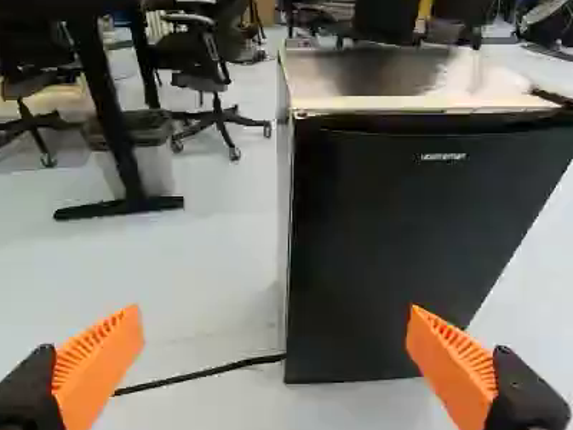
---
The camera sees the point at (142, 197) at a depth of 139 cm.
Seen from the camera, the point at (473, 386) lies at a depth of 12 cm.
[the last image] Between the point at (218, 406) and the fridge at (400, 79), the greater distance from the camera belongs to the point at (218, 406).
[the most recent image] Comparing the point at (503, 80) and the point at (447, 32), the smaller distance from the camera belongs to the point at (503, 80).
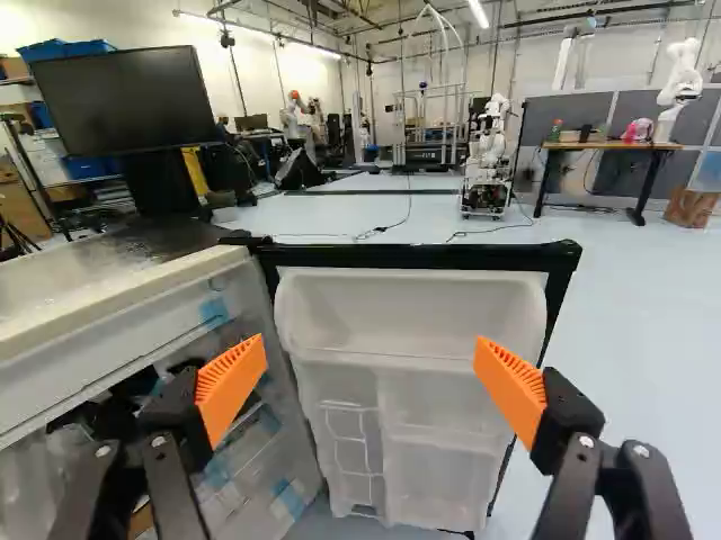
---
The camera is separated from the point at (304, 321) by 45 cm.
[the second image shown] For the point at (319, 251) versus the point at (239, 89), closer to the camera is the point at (319, 251).
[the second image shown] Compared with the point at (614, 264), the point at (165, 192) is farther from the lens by 123 cm.
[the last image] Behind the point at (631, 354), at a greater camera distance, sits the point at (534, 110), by 162 cm.
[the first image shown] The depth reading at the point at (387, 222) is 60 cm.
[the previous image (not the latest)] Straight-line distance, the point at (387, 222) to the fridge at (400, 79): 26 cm.
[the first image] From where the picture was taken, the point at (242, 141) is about 198 cm away.
